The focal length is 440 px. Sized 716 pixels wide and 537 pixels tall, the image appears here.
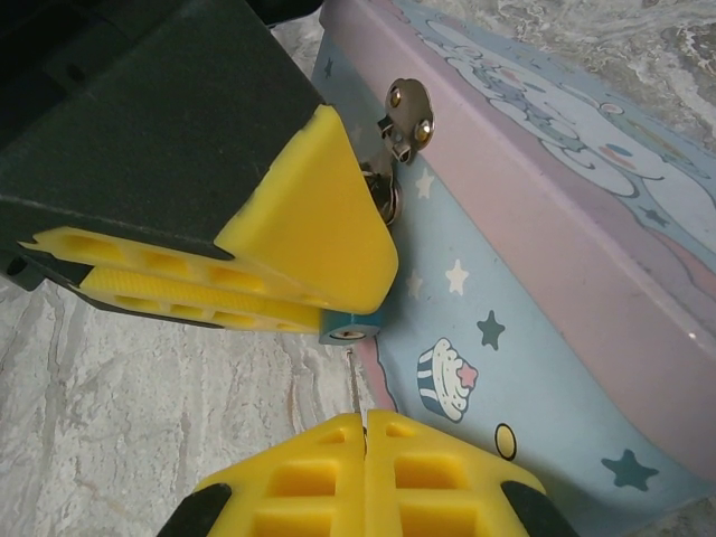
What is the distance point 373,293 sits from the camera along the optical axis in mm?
92

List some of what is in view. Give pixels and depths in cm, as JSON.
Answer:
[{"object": "key", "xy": [355, 385], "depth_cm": 20.6}, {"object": "padlock", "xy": [355, 326], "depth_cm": 10.0}, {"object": "tin", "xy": [537, 281], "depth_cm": 7.6}]

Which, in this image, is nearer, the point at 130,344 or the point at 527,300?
the point at 527,300

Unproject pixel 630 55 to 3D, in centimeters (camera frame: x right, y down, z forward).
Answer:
(18.1, -14.3, 28.9)

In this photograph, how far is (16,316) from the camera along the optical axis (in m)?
0.30

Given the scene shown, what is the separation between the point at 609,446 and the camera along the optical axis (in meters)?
0.07

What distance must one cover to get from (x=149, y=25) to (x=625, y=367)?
9.4 centimetres

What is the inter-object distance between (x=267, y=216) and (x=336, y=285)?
2.0cm

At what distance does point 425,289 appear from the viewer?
0.335ft

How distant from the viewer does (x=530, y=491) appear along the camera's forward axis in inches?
2.38

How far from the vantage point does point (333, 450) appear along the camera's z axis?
2.90 inches

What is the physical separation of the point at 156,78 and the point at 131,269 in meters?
0.03

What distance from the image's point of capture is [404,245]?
108 mm

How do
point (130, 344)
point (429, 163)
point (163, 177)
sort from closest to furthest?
point (163, 177), point (429, 163), point (130, 344)

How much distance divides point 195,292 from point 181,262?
0.02m

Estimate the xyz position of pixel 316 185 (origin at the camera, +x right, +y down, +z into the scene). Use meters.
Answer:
(-0.008, -0.015, 0.077)

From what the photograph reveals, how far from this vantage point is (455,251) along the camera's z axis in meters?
0.10

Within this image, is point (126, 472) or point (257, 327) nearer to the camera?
point (257, 327)
